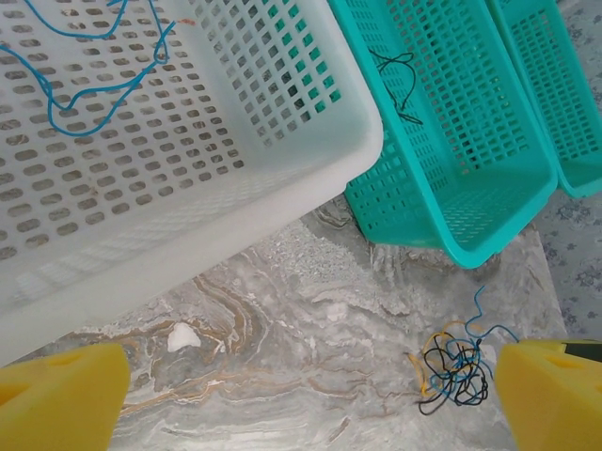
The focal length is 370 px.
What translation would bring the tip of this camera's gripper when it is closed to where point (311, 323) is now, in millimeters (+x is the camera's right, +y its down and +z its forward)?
(4, 44, 207)

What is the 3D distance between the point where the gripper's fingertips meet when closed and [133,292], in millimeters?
77

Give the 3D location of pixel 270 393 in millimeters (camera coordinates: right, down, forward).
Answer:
(-25, 121, 265)

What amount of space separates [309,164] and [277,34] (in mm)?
97

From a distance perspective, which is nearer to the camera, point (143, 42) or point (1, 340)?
point (1, 340)

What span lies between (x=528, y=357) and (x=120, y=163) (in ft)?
0.790

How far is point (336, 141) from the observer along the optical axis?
0.248 meters

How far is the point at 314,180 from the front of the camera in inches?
7.77

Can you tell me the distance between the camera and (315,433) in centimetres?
27.8

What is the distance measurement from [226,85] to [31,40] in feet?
0.409

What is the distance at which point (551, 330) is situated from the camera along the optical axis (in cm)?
53.6

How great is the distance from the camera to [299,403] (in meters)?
0.277

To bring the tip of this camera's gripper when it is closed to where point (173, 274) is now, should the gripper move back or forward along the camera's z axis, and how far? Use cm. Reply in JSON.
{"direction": "forward", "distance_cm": 5.1}

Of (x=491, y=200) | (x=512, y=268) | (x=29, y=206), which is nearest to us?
(x=29, y=206)

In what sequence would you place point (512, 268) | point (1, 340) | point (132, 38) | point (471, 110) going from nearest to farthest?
point (1, 340)
point (132, 38)
point (471, 110)
point (512, 268)

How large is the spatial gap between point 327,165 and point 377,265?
177mm

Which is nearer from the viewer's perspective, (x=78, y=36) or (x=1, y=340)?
(x=1, y=340)

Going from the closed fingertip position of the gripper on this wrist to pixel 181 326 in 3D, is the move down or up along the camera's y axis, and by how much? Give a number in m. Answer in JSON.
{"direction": "down", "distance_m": 0.031}

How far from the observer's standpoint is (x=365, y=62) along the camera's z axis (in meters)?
0.250

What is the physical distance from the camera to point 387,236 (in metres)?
0.325

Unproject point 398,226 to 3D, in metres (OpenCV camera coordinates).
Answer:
(0.077, 0.001, 0.306)

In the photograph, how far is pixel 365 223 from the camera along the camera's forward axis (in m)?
0.341

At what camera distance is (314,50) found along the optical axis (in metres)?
0.247

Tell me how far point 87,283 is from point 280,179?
0.398 ft

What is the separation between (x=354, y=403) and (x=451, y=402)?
0.133 m

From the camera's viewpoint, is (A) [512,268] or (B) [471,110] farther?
(A) [512,268]

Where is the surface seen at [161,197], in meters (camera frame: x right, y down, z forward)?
(-0.097, -0.019, 0.247)
